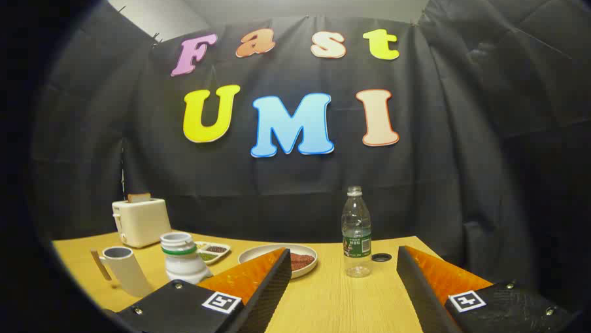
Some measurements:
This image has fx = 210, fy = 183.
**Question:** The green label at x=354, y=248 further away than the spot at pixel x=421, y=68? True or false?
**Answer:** false

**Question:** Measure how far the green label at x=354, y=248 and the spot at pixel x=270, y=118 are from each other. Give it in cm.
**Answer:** 65.9

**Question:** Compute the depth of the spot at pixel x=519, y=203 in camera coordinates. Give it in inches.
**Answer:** 17.4

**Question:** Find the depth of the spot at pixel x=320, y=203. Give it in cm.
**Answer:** 80.4

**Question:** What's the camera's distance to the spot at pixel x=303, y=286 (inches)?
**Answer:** 14.6

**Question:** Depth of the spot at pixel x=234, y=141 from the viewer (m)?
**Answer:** 0.871

